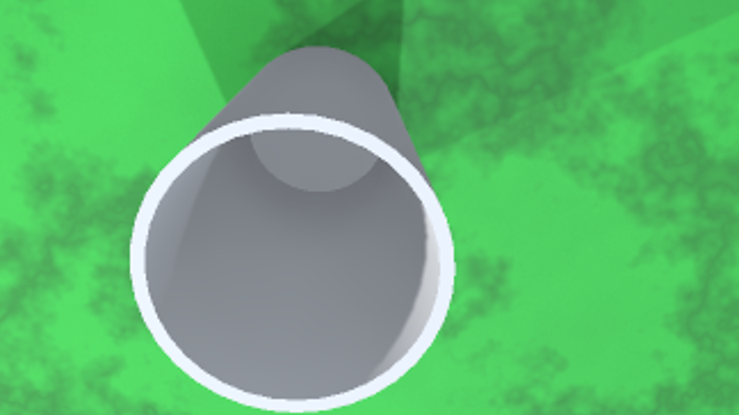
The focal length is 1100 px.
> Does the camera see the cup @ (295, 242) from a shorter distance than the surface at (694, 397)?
Yes.
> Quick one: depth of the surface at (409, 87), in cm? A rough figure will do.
32 centimetres.
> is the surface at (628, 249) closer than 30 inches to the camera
Yes.
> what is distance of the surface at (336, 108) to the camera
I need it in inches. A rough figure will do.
9 inches.
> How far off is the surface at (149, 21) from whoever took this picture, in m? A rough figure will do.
0.32 metres.
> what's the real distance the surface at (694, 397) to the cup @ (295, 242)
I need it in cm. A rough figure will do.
15 centimetres.
